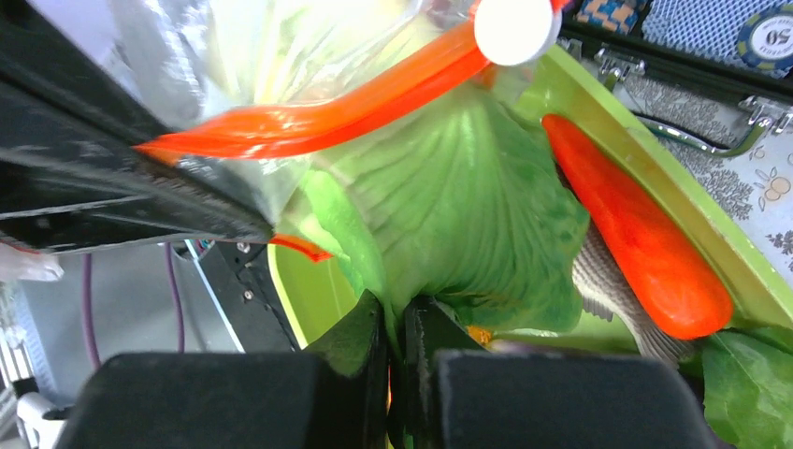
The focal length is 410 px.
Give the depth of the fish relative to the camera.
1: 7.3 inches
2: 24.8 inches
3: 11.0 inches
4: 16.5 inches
3

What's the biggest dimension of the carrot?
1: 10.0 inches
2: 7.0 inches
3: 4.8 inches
2

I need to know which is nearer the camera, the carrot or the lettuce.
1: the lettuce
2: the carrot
1

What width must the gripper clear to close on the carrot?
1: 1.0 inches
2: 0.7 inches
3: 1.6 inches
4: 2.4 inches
3

